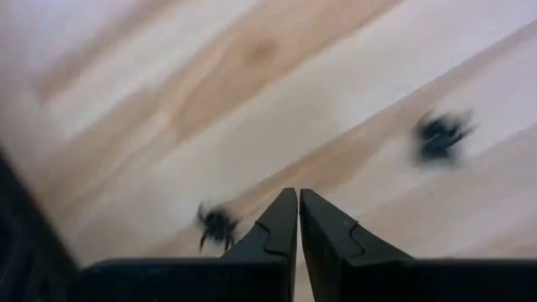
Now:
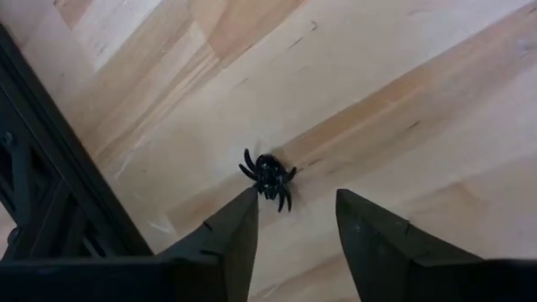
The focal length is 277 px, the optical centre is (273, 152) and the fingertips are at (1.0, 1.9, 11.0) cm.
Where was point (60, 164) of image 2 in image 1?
[20, 222]
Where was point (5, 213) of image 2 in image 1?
out of view
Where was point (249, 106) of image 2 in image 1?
[202, 171]
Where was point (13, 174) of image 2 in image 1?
out of view
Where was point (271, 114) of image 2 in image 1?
[219, 177]
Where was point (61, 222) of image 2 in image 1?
[18, 279]
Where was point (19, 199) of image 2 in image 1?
out of view
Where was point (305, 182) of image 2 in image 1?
[246, 228]
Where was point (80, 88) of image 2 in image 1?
[45, 156]
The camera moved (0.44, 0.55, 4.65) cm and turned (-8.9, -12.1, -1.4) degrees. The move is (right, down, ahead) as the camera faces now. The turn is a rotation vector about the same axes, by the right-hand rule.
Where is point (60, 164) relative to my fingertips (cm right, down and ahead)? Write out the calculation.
Match in image 1: (20, 222)
Lens distortion: small
Without the rotation = (20, 222) rotated by (8.9, 12.1, 1.4) degrees = (114, 166)
Parallax in x = 114 − 60 = 54 px
Pixels from centre = 114 − 273 = -159 px
Depth = (focal length × move right − pixels from centre × move ahead) / parallax = (277 × 0.44 − (-159) × 4.65) / 54 = (121.88 − (-739.35)) / 54 = 861.23 / 54 = 15.9 cm
Right of the camera ≈ -12.4 cm
Down from the camera ≈ 0.7 cm
Offset = (right, down, depth) − fingertips = (-12.4, 0.7, 15.9) − (1.0, 1.9, 11.0) = (-13.4, -1.2, 4.9) cm
Between the fingers? no
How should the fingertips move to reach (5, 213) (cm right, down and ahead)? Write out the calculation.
Match in image 1: out of view, so can't triangulate
Estimated depth ≈ 22.0 cm
Right of the camera ≈ -21.5 cm
Down from the camera ≈ 4.9 cm
Offset = (right, down, depth) − fingertips = (-21.5, 4.9, 22.0) − (1.0, 1.9, 11.0) = (-22.5, 3.0, 11.0) cm
Between the fingers? no
